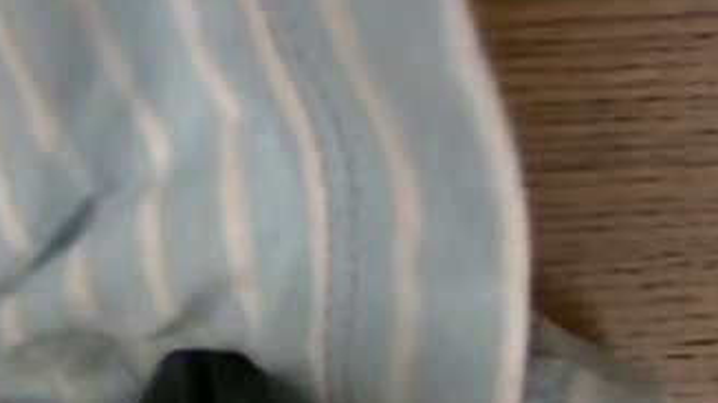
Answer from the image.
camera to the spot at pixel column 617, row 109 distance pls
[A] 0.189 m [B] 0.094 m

B

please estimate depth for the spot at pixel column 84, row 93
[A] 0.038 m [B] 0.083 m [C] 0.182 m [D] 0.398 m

B

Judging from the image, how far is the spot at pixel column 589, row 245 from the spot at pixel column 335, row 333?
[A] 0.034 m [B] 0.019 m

A

